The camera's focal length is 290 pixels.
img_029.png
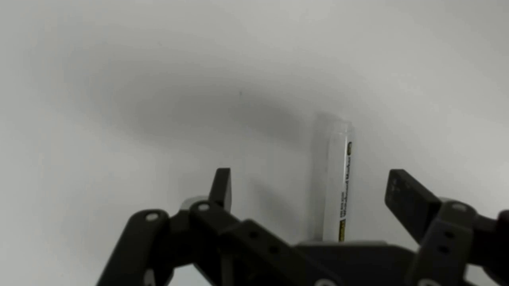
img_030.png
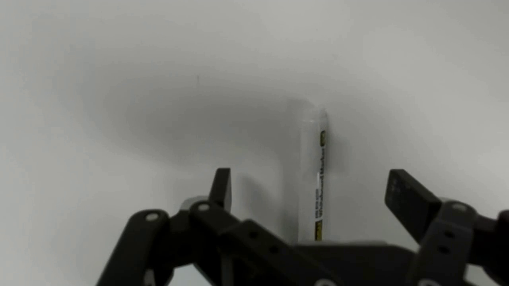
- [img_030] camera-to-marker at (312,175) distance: 174 mm.
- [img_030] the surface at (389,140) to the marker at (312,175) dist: 53 mm.
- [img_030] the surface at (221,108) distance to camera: 176 mm.
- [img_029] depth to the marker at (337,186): 200 mm.
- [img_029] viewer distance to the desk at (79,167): 212 mm.
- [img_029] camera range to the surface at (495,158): 206 mm.
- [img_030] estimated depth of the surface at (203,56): 168 mm.
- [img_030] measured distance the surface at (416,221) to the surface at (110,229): 186 mm.
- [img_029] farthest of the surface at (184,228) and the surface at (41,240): The surface at (41,240).
